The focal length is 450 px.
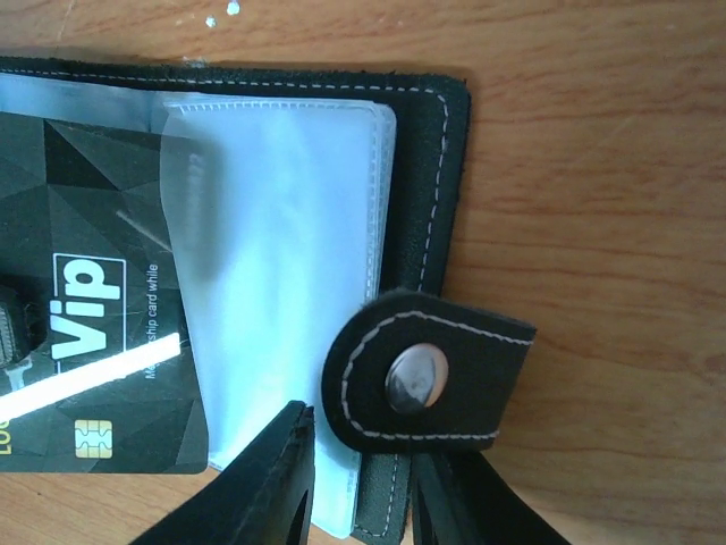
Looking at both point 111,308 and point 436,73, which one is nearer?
point 436,73

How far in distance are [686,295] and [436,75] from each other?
55mm

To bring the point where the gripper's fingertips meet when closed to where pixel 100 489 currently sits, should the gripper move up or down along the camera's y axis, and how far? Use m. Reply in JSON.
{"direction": "down", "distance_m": 0.048}

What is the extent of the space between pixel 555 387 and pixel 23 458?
0.414ft

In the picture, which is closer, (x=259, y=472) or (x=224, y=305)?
(x=259, y=472)

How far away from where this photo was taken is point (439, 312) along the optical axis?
0.063m

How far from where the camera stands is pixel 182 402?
11.1 centimetres

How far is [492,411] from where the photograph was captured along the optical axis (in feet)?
0.227

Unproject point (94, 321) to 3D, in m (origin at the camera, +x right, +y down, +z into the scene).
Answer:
(-0.062, 0.012, 0.102)

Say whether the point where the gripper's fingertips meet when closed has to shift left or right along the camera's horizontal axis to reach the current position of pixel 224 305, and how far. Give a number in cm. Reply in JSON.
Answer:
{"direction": "left", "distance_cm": 3.3}

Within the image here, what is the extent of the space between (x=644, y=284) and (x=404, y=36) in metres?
0.059

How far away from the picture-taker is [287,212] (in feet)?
0.285

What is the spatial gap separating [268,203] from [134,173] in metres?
0.032

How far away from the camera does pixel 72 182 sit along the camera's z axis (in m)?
0.093

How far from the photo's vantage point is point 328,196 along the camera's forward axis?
0.268 feet

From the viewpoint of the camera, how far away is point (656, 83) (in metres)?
0.066

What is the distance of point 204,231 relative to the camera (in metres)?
0.098

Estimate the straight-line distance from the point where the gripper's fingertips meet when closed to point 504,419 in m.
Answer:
0.028

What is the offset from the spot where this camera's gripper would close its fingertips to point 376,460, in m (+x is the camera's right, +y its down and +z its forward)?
(0.001, 0.009, 0.001)

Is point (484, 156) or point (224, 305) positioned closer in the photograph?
point (484, 156)

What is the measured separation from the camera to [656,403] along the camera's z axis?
0.076 meters

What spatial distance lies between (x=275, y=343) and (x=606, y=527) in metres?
0.075

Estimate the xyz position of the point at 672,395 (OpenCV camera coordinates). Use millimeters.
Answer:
(53, 21, 75)

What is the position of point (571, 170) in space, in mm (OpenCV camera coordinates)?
(35, -16, 73)
